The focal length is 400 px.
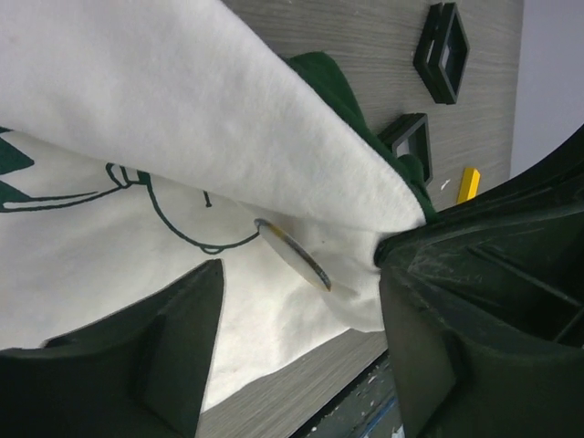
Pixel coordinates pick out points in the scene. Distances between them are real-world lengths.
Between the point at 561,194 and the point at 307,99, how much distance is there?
10.0 centimetres

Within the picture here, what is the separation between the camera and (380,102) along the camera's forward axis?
33.2 centimetres

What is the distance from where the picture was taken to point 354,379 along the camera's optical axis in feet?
1.22

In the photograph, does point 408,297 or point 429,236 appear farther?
point 429,236

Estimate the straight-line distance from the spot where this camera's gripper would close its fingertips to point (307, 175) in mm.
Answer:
35

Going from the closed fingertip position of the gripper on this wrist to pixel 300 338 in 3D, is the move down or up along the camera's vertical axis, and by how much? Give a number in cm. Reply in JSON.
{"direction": "down", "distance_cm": 5.9}

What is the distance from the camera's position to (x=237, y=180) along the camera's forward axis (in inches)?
5.74

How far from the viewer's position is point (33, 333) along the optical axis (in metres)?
0.15

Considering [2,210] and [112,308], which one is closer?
[2,210]

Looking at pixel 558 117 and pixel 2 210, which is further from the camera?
pixel 558 117

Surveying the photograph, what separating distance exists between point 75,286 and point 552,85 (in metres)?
0.71

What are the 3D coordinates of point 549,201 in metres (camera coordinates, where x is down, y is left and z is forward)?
(-0.007, -0.096, 0.142)

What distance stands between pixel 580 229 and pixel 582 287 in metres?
0.02

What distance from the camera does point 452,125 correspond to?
0.45m

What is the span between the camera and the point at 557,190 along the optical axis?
14.5 centimetres

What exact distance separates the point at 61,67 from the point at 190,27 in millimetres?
43

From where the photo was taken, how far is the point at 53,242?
15.8 centimetres

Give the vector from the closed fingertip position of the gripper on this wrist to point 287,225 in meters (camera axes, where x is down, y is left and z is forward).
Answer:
(-0.016, 0.004, 0.017)

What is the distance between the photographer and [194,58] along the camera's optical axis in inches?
5.07

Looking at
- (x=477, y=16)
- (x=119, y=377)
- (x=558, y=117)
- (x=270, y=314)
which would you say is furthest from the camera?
(x=558, y=117)

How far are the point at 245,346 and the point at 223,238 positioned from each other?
68 millimetres

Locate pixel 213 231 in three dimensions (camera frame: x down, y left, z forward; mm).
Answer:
(6, 38, 197)

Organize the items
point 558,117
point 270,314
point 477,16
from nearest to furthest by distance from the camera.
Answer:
point 270,314, point 477,16, point 558,117

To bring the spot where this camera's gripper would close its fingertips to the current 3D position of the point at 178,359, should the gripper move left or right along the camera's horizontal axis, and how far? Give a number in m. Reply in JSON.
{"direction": "left", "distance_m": 0.030}

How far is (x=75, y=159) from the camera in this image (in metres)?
0.16

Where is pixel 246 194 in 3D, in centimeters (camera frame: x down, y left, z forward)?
(-0.9, 1.7, 15.1)

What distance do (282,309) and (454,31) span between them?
323 millimetres
